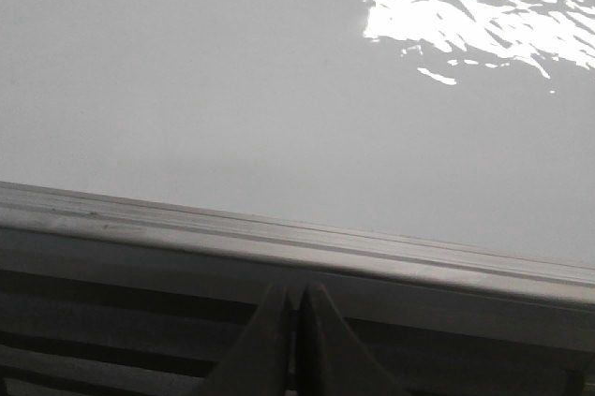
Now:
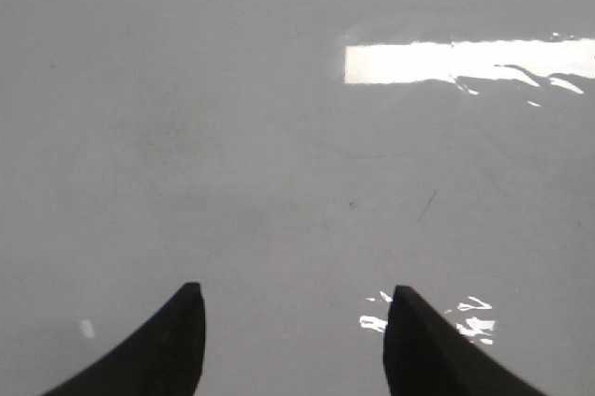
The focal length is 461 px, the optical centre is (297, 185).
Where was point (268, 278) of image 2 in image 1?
[316, 36]
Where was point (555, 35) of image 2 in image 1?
out of view
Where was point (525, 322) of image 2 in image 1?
[563, 108]
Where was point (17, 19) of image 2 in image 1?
out of view
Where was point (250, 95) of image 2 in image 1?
out of view
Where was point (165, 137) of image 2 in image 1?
out of view
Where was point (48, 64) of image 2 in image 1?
out of view
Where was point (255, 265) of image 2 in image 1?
[304, 21]
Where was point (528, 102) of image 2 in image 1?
out of view
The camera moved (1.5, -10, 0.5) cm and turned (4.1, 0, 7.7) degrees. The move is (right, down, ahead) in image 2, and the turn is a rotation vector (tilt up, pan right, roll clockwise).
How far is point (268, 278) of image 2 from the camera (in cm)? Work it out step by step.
Match in image 1: (316, 36)
Lens distortion: small
Corrected for the turn = (316, 36) rotated by (-4.1, 0, -7.7) degrees = (298, 70)
Parallax in y = 70 − 278 = -208 px
Pixels from centre = 70 − 185 = -115 px
Depth = (focal length × move down − pixels from centre × move ahead) / parallax = (461 × (-10) − (-115) × 0.5) / (-208) = (-4610 − (-57.5)) / (-208) = -4552.5 / (-208) = 21.9 cm
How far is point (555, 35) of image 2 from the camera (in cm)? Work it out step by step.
Match in image 1: out of view, so can't triangulate
Estimated depth ≈ 23.7 cm
